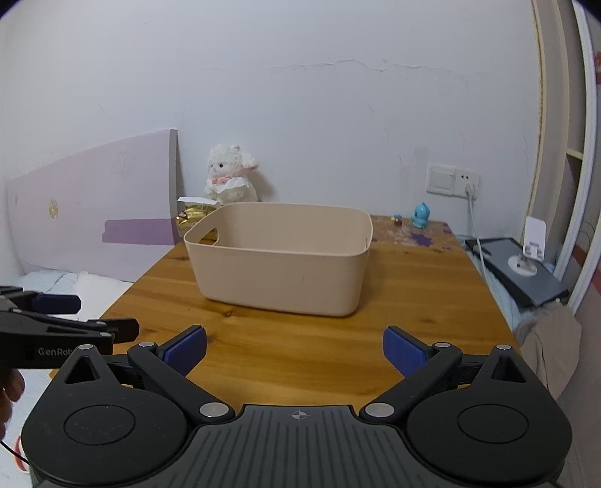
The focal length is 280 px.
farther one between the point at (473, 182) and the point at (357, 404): The point at (473, 182).
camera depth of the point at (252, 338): 0.40 m.
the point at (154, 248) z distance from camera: 0.90 m.
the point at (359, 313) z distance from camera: 0.45 m.
